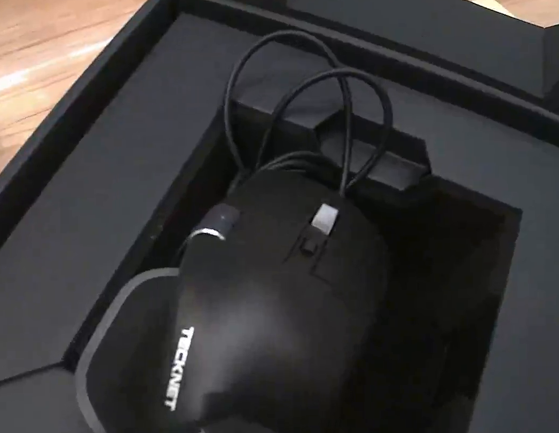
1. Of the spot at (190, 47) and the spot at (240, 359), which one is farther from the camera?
the spot at (190, 47)
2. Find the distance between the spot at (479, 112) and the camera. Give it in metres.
approximately 0.222 m
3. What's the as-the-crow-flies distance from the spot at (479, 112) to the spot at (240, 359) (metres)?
approximately 0.158 m
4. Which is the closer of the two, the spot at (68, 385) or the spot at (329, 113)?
the spot at (68, 385)
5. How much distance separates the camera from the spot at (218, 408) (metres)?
approximately 0.115 m
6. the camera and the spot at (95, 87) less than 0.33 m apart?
yes
